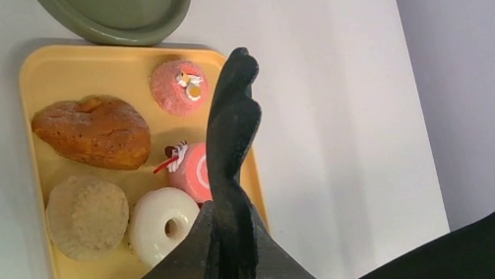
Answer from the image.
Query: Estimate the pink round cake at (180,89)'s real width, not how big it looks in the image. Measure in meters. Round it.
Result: 0.05
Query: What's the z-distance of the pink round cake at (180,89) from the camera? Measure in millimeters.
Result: 393
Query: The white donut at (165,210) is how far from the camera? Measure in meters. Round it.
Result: 0.36
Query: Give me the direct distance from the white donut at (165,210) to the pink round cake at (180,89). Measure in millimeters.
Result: 114
